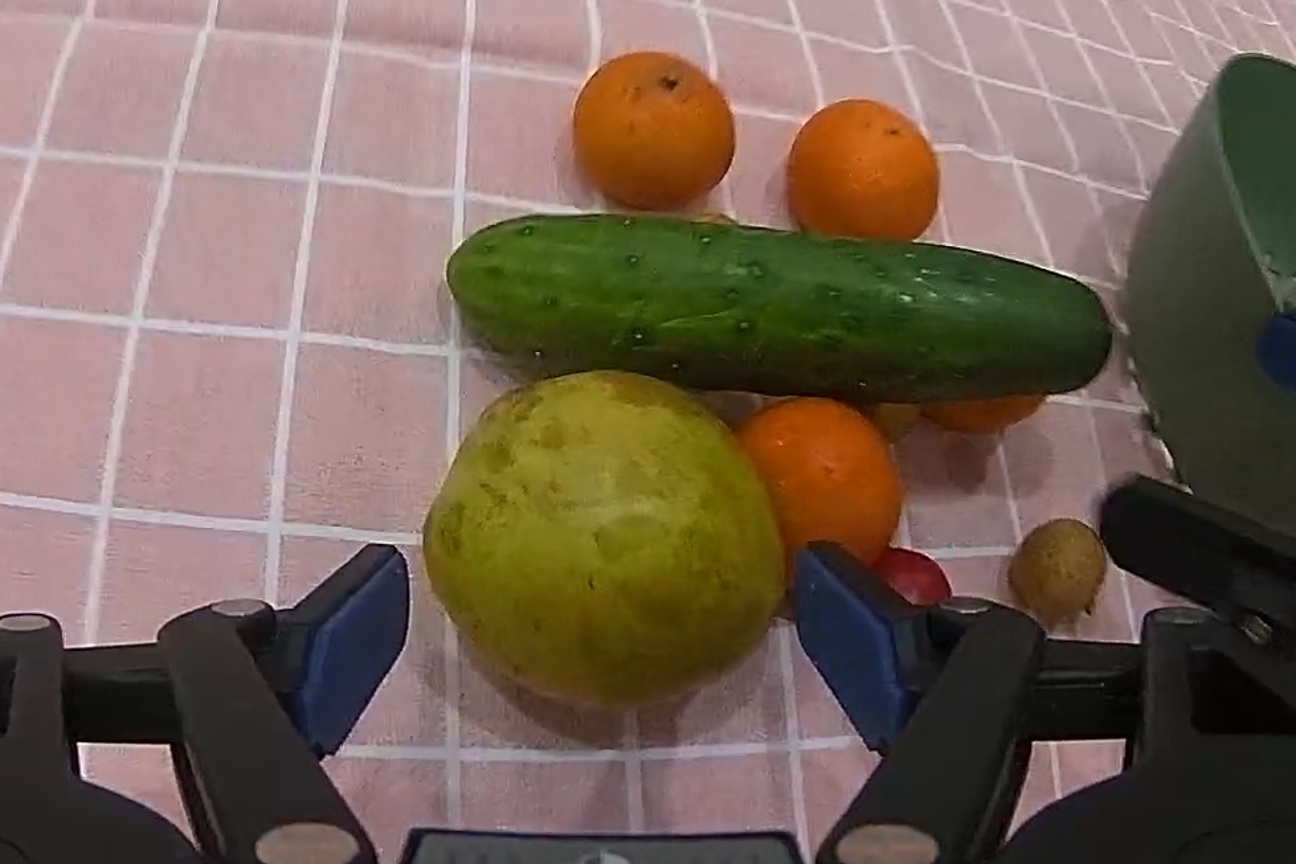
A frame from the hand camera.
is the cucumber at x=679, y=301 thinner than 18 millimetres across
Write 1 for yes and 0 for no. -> 0
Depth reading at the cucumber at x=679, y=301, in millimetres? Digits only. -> 213
